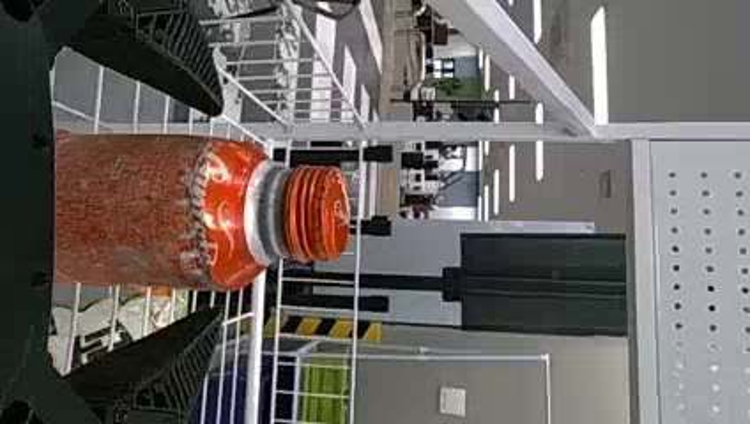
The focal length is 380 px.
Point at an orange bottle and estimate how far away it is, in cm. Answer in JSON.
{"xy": [183, 212], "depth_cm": 13.0}
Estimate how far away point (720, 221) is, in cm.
31.8
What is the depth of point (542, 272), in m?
1.257
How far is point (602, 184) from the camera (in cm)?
387.4
